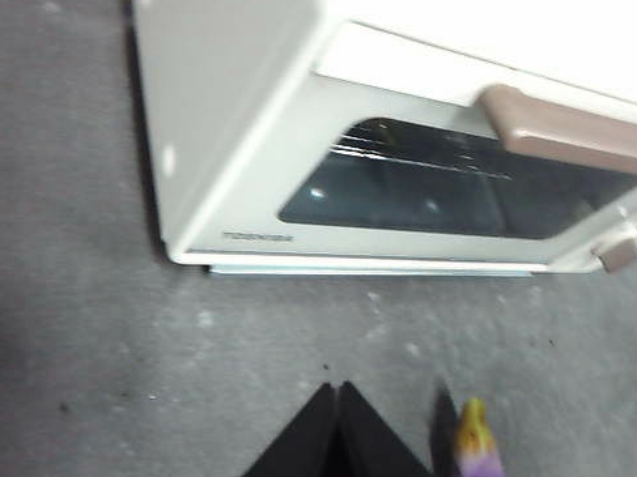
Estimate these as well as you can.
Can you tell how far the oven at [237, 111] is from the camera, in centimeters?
Roughly 24.0 cm
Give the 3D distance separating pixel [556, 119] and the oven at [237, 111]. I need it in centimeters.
Roughly 12.9 cm
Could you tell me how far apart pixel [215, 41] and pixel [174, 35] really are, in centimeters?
Roughly 6.3 cm
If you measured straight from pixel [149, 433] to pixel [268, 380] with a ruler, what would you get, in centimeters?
Roughly 7.1 cm
